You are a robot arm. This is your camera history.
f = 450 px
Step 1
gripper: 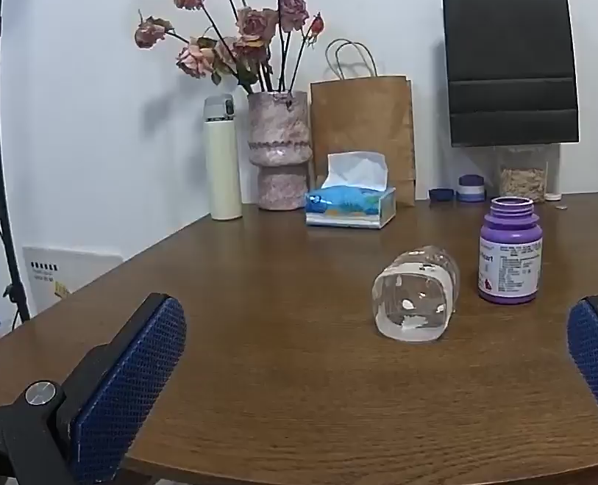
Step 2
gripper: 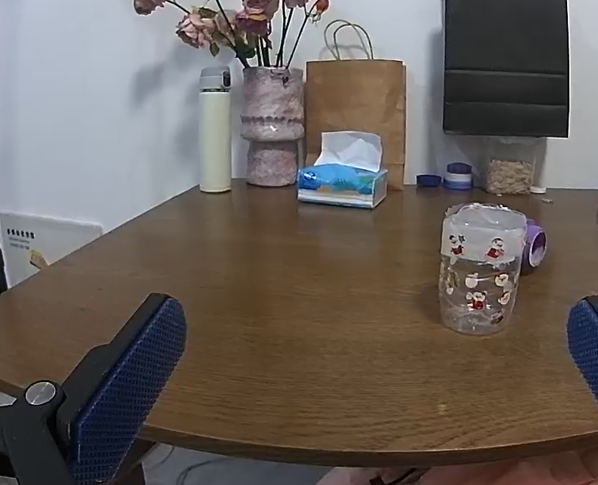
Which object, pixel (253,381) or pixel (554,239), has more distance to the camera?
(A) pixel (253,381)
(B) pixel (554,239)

B

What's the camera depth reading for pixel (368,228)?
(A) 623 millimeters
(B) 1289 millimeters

A

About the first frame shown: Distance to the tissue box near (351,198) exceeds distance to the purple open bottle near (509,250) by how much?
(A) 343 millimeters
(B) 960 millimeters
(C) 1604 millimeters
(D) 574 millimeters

A

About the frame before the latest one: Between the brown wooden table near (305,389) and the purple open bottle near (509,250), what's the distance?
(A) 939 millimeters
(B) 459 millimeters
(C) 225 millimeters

C

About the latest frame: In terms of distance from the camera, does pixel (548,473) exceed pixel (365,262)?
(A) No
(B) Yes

A

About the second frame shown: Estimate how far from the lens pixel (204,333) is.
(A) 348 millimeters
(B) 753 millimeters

A

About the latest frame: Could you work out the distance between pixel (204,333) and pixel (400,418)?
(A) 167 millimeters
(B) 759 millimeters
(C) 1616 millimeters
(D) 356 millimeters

A

